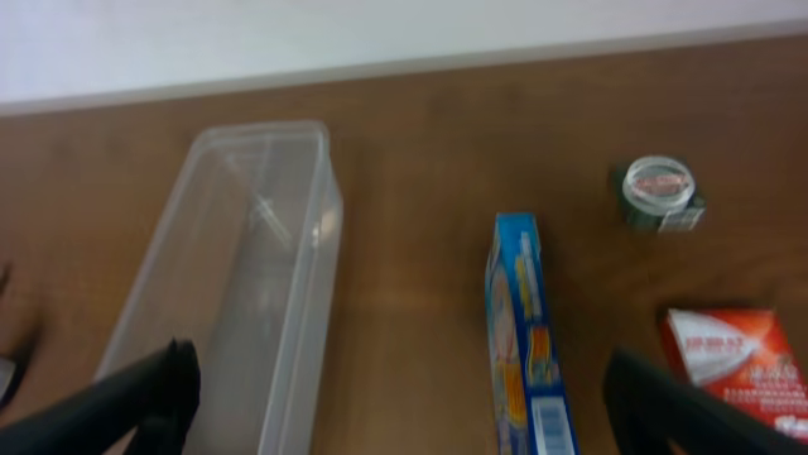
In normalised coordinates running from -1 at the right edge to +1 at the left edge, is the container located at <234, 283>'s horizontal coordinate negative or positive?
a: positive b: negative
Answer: a
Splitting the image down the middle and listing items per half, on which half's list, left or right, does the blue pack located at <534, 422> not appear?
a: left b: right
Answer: a
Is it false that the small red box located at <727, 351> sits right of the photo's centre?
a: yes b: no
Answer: b
